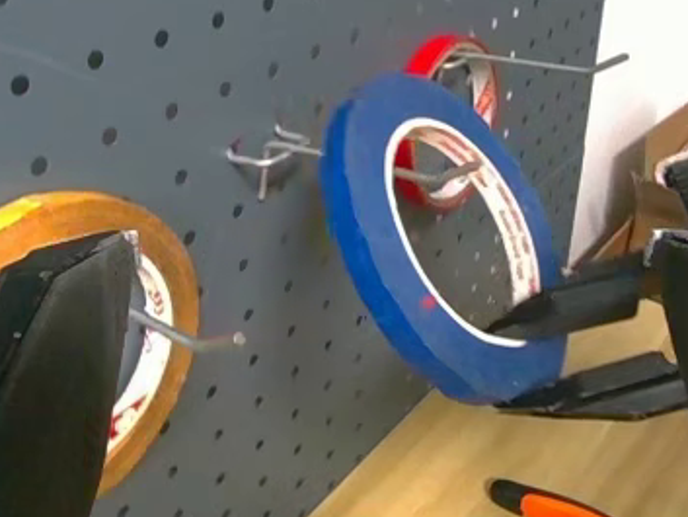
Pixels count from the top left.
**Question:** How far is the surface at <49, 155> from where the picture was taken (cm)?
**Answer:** 20.6 cm

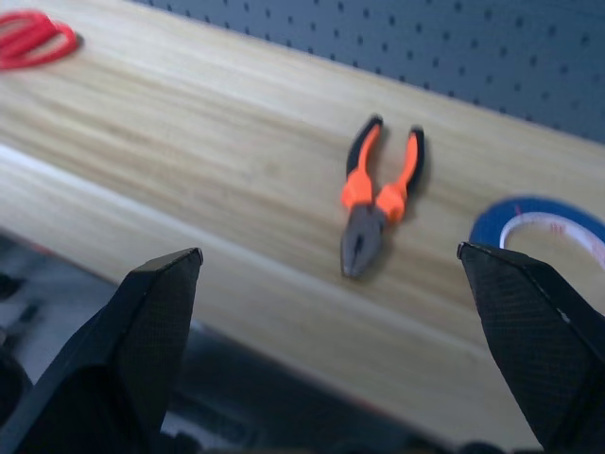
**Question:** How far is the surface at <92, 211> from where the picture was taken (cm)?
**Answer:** 24.4 cm

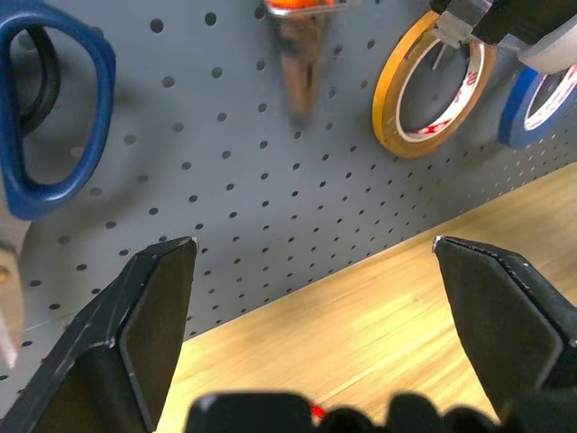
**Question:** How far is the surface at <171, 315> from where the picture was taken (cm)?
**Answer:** 8.3 cm

